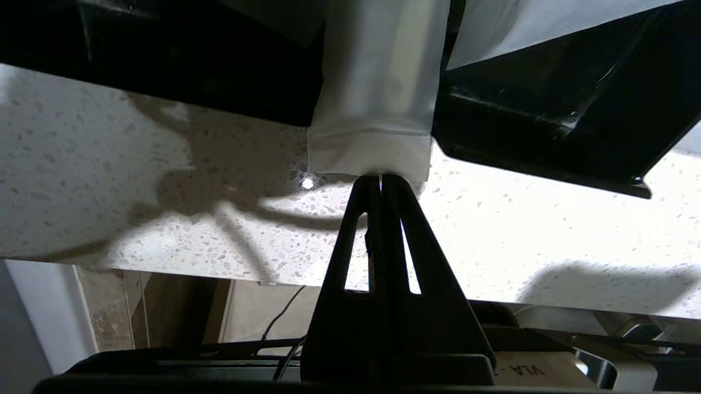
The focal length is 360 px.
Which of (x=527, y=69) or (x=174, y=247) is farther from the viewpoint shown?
(x=174, y=247)

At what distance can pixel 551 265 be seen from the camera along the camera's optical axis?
0.727 ft

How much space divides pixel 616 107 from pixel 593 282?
0.473 ft

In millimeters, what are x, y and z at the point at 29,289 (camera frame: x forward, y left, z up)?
(499, 448, -128)

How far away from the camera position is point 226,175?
16.0 centimetres

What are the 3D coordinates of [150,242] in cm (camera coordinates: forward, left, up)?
(17.9, 10.0, -2.2)

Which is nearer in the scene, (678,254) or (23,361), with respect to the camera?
(678,254)

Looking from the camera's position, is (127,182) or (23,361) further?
(23,361)

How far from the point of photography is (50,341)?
56.2cm

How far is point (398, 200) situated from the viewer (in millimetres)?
118

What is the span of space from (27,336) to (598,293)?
75.0 cm

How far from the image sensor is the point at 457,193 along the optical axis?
0.18 m

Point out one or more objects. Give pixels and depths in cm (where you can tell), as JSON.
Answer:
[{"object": "speckled cream counter", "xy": [136, 208], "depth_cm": 16.6}, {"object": "long packet", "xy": [378, 93]}]

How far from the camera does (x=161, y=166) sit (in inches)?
6.09

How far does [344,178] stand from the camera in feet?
0.55

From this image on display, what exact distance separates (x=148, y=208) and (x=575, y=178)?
7.06 inches

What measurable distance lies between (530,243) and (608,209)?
46 mm

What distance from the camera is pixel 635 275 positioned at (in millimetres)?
237
